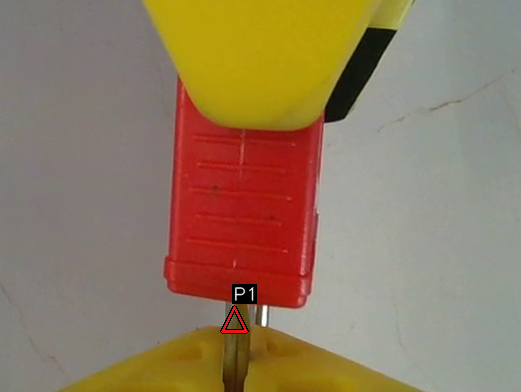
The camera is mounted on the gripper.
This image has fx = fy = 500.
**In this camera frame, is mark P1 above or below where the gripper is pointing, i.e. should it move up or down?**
Up

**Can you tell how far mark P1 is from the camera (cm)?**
About 7.9cm

